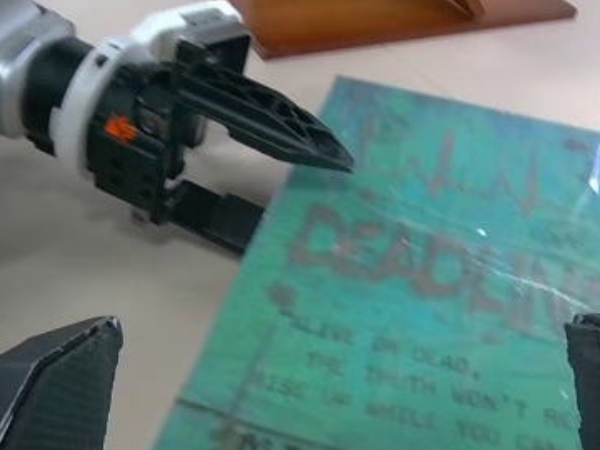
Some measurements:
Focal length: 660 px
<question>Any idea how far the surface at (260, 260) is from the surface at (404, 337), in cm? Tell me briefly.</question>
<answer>Somewhere around 5.8 centimeters.</answer>
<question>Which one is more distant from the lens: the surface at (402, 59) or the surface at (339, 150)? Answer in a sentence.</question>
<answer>The surface at (402, 59) is farther.</answer>
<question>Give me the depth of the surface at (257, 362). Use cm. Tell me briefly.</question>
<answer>20.0 centimeters or so.</answer>
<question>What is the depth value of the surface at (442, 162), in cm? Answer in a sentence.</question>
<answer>The camera is 28.3 centimeters from the surface at (442, 162).</answer>
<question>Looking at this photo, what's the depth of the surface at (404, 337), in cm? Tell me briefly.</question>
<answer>Approximately 21.2 centimeters.</answer>
